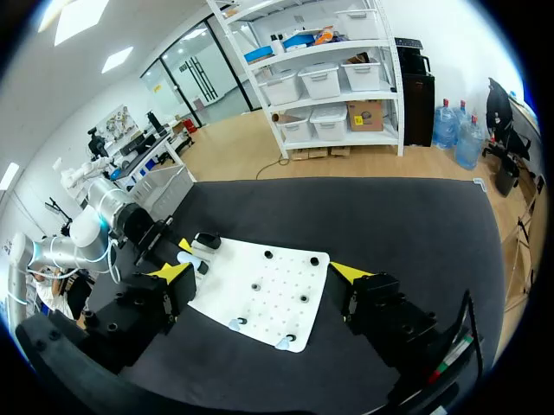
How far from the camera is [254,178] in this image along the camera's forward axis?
1840 mm

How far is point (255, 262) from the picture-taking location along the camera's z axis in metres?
0.305

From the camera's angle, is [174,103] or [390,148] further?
[174,103]

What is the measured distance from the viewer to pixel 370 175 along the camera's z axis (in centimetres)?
128.1

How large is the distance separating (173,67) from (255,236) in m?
4.633

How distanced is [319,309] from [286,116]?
162.2 centimetres

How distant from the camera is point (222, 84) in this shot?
3.185m

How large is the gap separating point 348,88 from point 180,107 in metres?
4.249

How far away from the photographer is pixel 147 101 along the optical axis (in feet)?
12.039

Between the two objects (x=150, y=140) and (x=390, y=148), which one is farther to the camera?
(x=150, y=140)

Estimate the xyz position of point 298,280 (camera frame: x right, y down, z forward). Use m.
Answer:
(0.048, 0.118, 0.255)

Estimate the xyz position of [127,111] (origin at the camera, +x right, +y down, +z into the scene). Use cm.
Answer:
(-344.3, -223.8, 315.8)

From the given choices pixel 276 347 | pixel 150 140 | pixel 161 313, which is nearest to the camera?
pixel 161 313

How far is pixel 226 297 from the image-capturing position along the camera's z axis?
275mm

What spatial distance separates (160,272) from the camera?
0.082 metres

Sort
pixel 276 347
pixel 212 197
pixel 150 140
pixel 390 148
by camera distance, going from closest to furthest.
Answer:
1. pixel 276 347
2. pixel 212 197
3. pixel 390 148
4. pixel 150 140

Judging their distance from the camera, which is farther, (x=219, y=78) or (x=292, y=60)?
(x=219, y=78)

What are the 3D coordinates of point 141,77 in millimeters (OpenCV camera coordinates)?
(-3401, -3400, 3225)

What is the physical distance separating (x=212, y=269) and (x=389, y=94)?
1.517m

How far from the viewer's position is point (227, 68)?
9.363 ft

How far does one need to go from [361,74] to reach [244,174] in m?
1.499

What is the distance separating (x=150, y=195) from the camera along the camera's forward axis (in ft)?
2.342

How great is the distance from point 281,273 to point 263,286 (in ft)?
0.117
